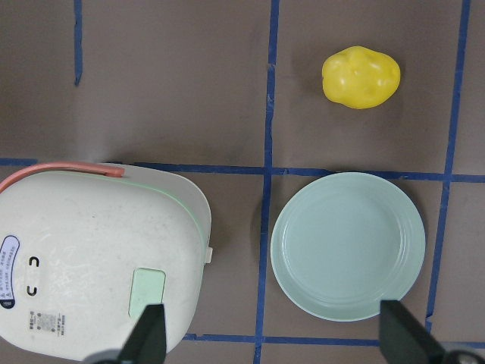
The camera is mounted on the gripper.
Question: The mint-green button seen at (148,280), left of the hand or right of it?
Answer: left

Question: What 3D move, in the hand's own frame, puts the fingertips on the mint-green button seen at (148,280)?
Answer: left by 3.6 in, then down by 1.4 in, then forward by 5.0 in

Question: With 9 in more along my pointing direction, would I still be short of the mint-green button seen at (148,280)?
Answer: no

